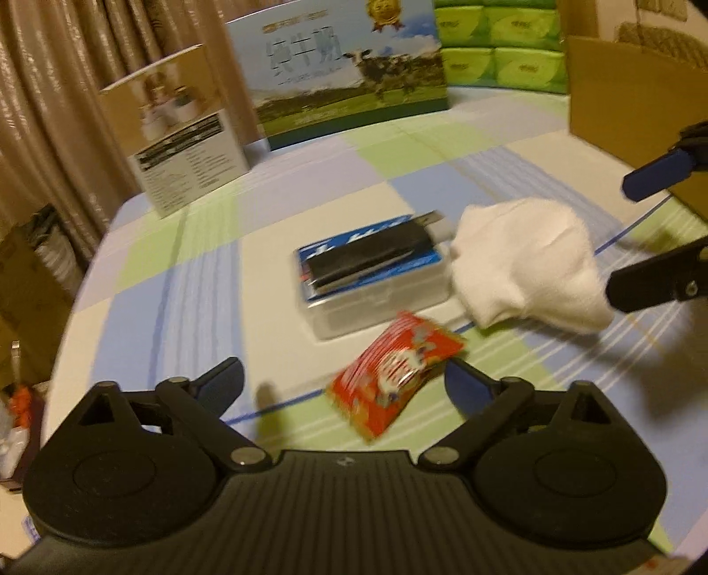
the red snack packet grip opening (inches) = 1.2
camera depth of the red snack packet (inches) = 5.6
